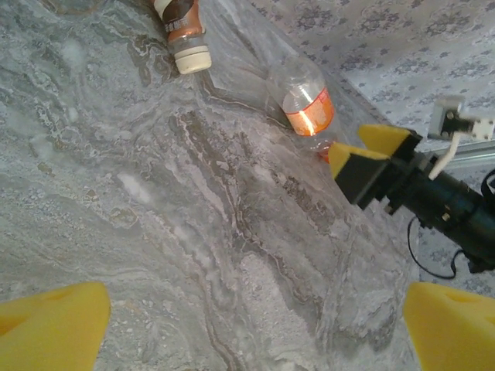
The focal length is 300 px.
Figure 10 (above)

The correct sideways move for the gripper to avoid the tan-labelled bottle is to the right.
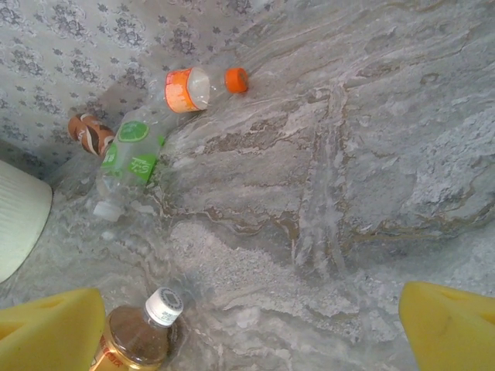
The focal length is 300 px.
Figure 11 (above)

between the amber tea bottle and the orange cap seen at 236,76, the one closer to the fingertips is the amber tea bottle.
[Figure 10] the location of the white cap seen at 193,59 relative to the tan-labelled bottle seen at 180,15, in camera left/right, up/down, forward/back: 9 millimeters to the right, 33 millimeters down and 14 millimeters forward
